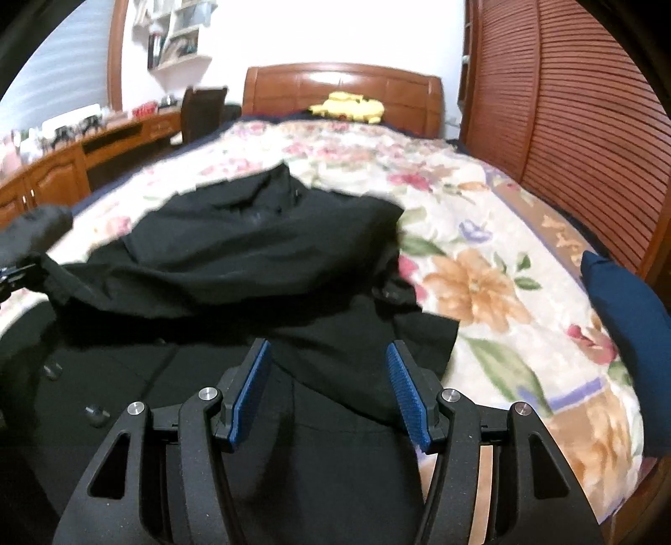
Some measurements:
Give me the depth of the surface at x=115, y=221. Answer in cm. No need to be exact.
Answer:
41 cm.
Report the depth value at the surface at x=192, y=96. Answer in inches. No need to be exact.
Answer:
38 in.
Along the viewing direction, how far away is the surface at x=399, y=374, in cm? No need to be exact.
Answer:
9 cm.
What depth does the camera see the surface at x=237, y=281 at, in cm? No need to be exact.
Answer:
18 cm.
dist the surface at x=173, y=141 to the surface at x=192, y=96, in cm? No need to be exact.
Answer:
50 cm.
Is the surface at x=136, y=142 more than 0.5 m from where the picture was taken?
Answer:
Yes.
